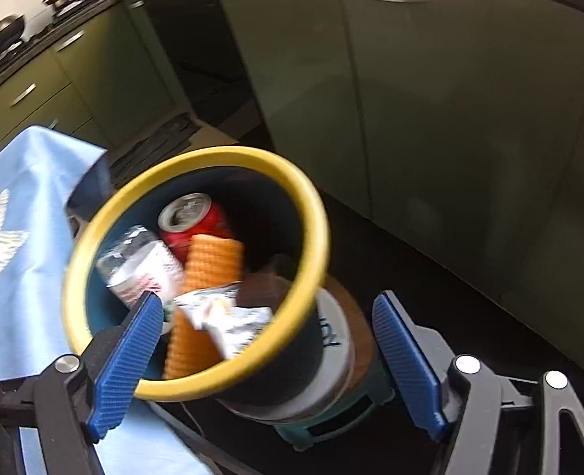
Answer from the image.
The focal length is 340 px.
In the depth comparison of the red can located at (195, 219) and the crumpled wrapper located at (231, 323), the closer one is the crumpled wrapper.
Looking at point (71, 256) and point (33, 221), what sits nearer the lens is point (33, 221).
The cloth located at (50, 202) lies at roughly 28 cm from the camera.
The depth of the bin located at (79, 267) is 26 cm.
